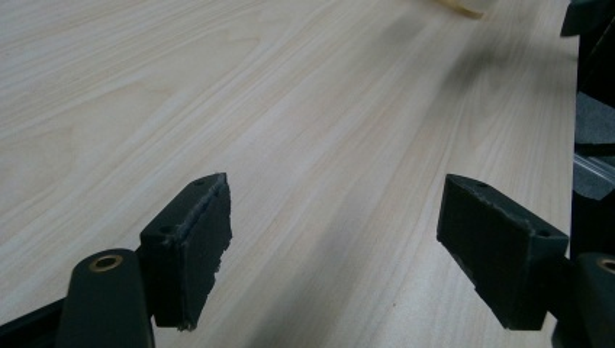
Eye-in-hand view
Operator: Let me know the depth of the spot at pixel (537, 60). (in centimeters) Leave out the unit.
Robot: 30.0
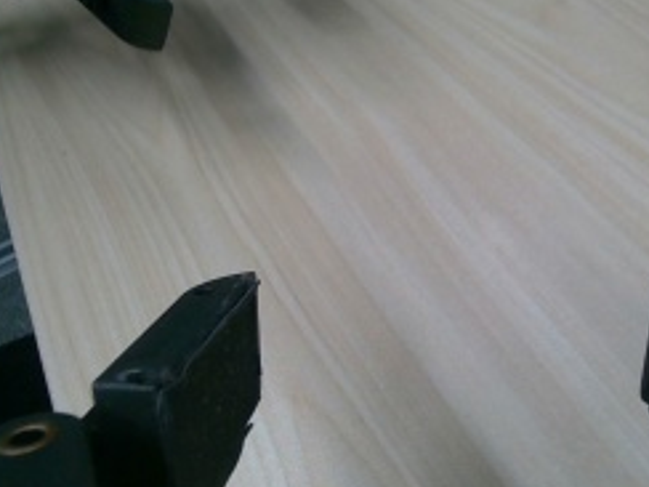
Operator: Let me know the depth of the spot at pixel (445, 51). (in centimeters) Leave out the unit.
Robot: 25.4
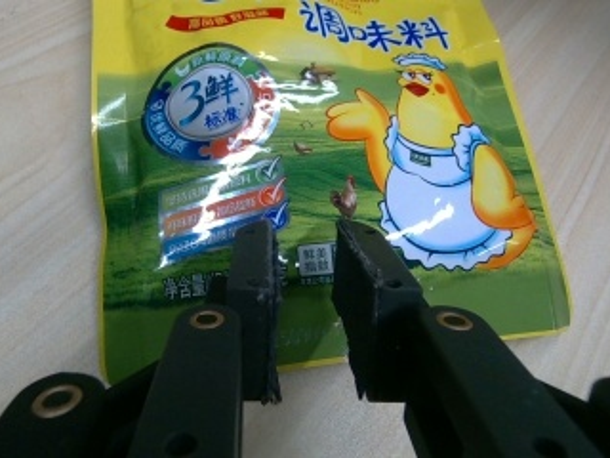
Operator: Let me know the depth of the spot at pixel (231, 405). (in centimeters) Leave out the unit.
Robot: 5.1
